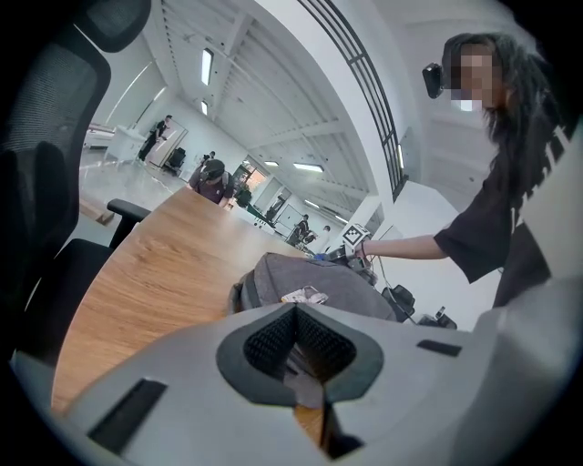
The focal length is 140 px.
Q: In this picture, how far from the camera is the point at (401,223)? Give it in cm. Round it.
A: 261
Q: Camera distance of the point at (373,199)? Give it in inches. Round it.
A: 97
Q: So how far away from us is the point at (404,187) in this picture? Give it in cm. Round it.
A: 289
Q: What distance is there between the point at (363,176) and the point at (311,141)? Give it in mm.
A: 1314
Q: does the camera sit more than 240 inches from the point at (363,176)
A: no
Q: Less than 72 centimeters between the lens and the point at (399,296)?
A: no
